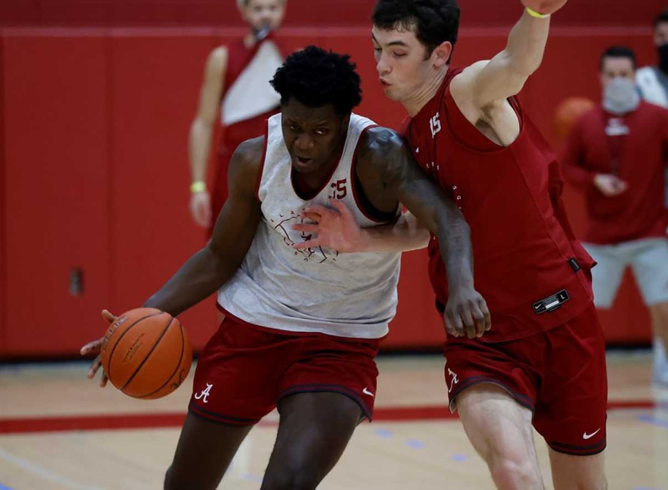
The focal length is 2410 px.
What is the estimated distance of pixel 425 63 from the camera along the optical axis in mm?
7571

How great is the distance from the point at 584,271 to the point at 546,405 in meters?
0.48

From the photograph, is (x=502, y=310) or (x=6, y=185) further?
(x=6, y=185)

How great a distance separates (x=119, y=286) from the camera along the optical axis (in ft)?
58.5

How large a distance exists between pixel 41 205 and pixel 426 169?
1034cm

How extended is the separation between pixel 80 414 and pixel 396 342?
4341 mm

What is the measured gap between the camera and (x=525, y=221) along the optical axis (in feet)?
24.7

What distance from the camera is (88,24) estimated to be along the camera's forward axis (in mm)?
18435

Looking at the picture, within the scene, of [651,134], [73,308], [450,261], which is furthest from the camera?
[73,308]

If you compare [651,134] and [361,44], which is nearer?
[651,134]

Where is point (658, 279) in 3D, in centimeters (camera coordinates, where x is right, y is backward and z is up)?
(195, -1450, -21)

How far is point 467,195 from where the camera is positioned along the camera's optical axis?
7.49 m

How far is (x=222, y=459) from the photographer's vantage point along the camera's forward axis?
7865mm

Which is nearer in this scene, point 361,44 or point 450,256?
point 450,256

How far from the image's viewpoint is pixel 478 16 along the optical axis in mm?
19439

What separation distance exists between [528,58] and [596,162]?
329 inches

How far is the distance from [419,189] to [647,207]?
770cm

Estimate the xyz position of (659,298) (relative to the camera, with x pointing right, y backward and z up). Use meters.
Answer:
(1.95, -14.41, -0.32)

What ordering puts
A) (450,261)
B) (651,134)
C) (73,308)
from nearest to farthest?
(450,261), (651,134), (73,308)

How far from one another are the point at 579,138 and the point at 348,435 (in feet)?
27.0

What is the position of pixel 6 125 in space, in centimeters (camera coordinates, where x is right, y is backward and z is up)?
(-238, -1752, 87)

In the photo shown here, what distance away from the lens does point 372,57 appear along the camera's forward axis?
18307 mm

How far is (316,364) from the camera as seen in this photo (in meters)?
7.65
